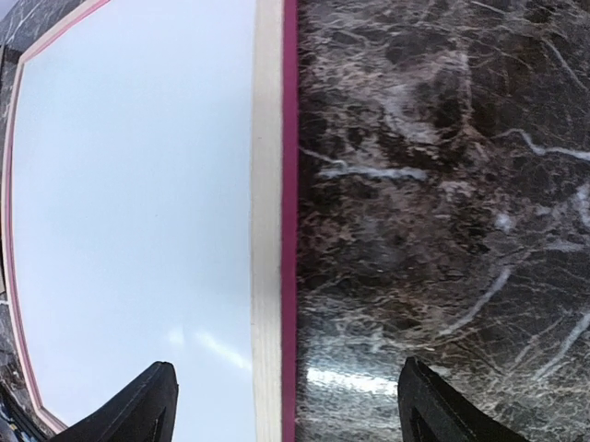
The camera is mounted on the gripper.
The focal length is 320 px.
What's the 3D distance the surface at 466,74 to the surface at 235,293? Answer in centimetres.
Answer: 15.3 centimetres
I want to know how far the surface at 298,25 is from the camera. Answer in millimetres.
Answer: 141 millimetres
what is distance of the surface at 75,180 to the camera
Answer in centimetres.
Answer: 20.5 centimetres
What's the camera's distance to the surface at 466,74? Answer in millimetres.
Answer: 113 millimetres
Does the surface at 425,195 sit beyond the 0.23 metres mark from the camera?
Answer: no
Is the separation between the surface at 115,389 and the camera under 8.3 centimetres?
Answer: no
